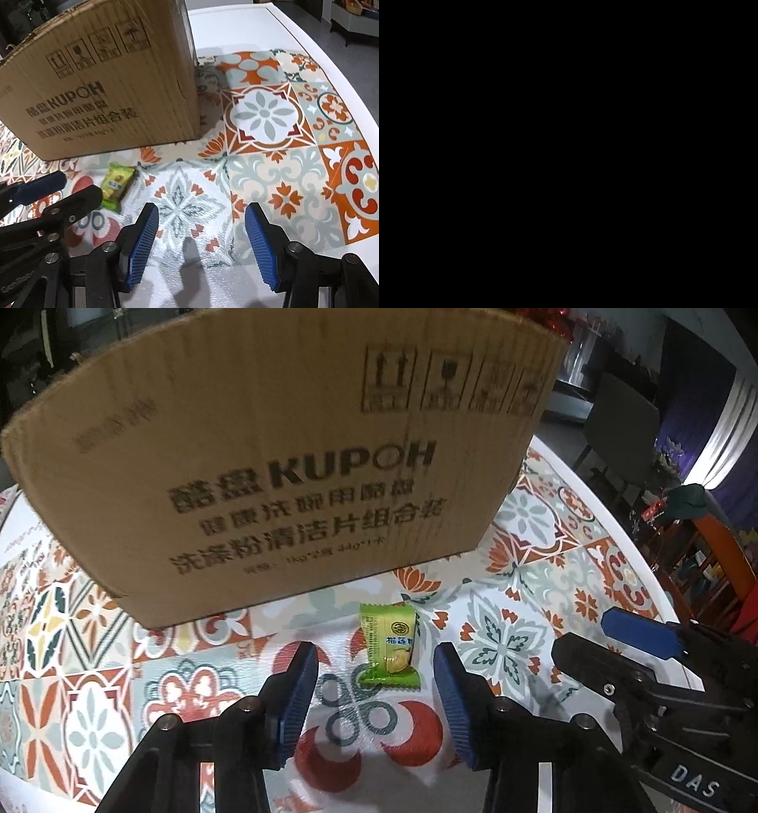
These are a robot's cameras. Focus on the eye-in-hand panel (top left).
Prompt: In three-dimensional space, how far apart are the spot at pixel (x=320, y=117) and the patterned table cover near (x=269, y=135) in cm? Roughly is fine.
Response: Approx. 7 cm.

Prompt: depth of the patterned table cover near (x=269, y=135)
[cm] Roughly is fine.
Response: Approx. 19 cm.

Prompt: distance camera the spot at pixel (x=320, y=117)
[cm] Roughly is fine.
Response: Approx. 19 cm.

Prompt: closer one? the spot at pixel (x=130, y=67) / the spot at pixel (x=300, y=18)
Response: The spot at pixel (x=130, y=67).

Prompt: If you measured straight from the spot at pixel (x=300, y=18) to the spot at pixel (x=92, y=8) with a ruler, what would you get in cm? Roughly is fine.
Response: Approx. 280 cm.

